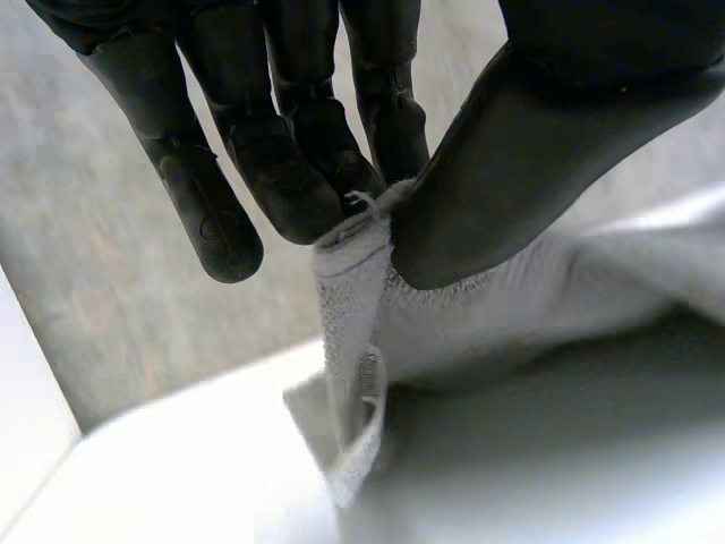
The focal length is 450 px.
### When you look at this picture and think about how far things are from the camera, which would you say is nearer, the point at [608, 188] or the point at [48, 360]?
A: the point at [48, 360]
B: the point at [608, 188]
A

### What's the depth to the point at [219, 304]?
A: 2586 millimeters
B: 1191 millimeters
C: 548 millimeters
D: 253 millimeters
C

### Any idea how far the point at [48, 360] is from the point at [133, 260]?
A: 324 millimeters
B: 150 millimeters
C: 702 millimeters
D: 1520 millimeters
B

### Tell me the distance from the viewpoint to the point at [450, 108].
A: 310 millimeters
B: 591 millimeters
B

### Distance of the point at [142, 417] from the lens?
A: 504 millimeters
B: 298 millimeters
A

